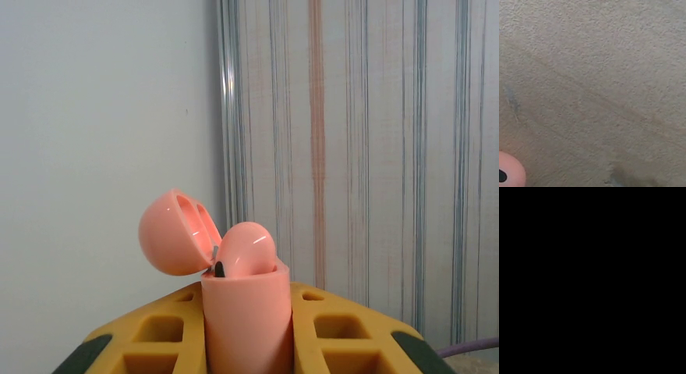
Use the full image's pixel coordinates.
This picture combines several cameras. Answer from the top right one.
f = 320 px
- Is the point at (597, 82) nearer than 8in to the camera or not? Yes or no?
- Yes.
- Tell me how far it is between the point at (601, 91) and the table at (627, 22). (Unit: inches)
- ~0.8in
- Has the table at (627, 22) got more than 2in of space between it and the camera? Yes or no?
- Yes.
